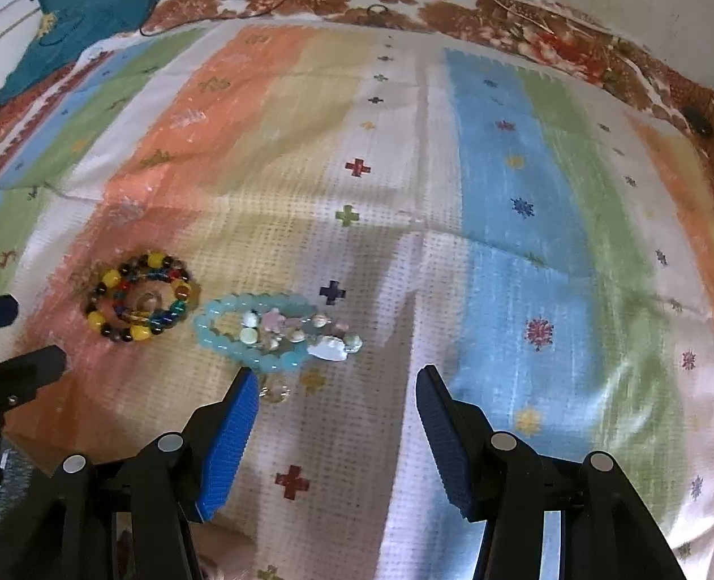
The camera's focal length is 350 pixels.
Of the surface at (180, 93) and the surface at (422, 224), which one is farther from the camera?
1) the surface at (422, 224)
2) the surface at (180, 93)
2)
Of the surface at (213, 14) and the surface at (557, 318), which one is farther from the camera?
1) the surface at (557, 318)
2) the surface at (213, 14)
2)
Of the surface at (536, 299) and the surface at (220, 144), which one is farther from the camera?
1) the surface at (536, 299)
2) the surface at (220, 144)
2)
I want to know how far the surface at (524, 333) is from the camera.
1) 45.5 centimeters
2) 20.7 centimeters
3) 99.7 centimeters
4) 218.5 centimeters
2)
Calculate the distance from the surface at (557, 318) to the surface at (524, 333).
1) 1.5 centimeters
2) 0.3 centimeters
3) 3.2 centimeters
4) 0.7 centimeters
3)
